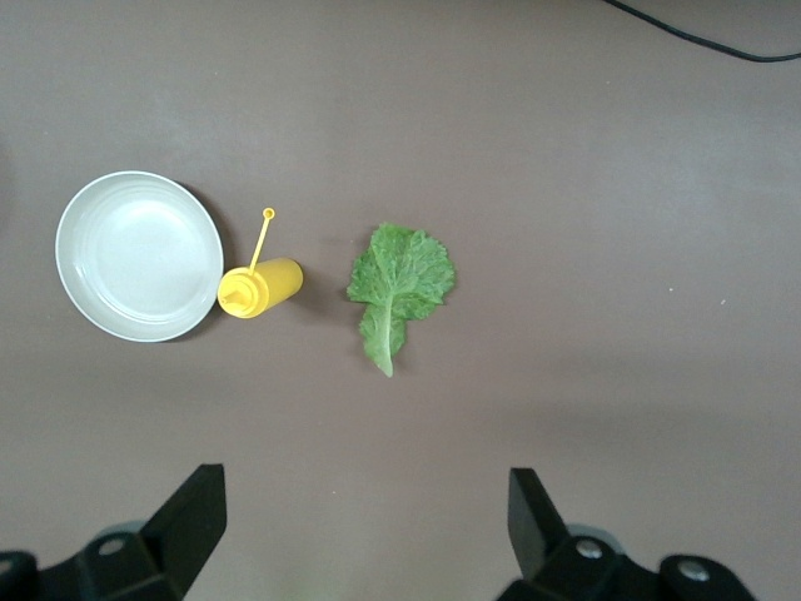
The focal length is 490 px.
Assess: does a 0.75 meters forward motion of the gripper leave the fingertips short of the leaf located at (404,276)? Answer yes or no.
No

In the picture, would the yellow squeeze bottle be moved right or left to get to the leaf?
Right

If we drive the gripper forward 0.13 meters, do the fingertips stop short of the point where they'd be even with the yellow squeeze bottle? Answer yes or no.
Yes

